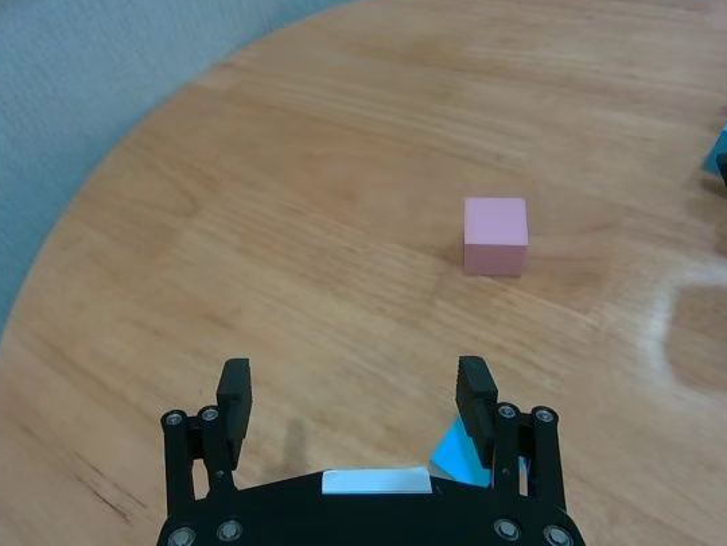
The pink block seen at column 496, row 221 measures 3.0 centimetres across.
